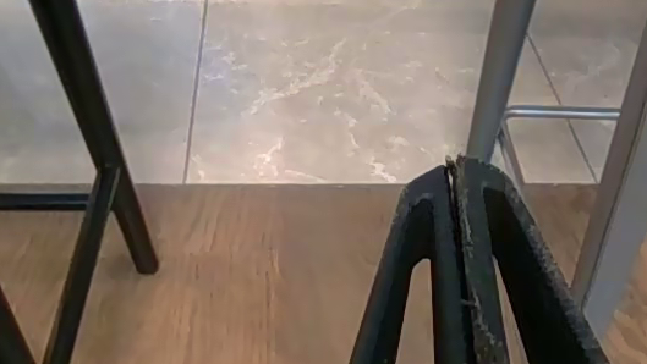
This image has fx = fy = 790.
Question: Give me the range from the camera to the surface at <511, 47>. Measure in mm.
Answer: Estimated at 911 millimeters.

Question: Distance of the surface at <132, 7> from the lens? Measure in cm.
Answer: It's 146.6 centimeters away.

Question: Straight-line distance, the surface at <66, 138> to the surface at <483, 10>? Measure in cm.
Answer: Around 81.8 centimeters, point to point.

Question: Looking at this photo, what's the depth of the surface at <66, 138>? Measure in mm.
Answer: Its depth is about 1170 millimeters.

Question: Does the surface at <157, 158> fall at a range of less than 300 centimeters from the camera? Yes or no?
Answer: yes

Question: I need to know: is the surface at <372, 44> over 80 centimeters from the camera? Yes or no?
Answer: yes

